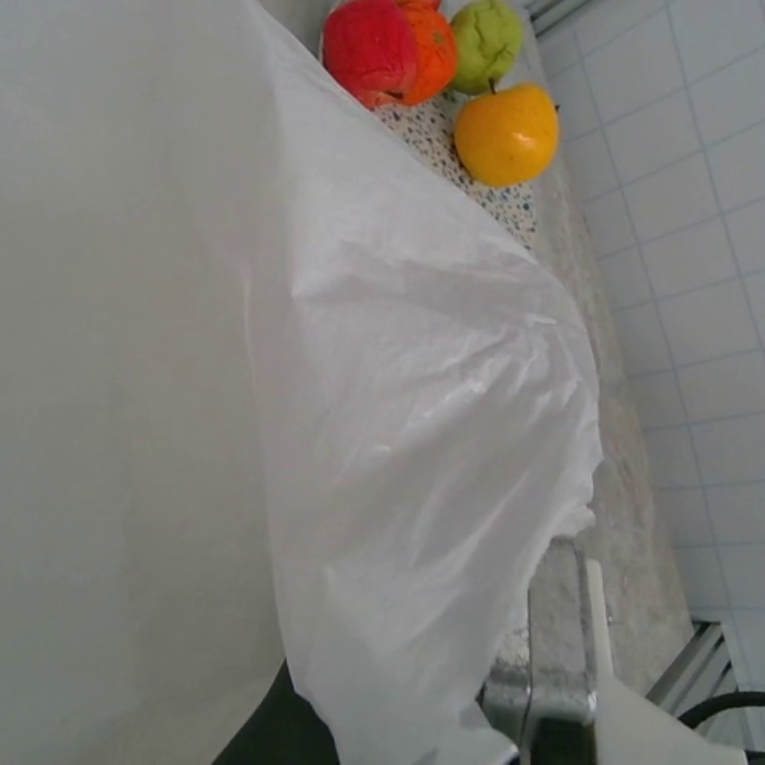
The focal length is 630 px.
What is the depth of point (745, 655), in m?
0.669
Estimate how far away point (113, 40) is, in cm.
30.9
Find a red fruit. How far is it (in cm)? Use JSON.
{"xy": [370, 51], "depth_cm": 37.4}
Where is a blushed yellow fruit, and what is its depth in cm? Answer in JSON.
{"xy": [507, 128], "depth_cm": 45.6}
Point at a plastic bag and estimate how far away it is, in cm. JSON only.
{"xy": [168, 311], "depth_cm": 29.6}
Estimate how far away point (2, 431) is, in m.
0.235
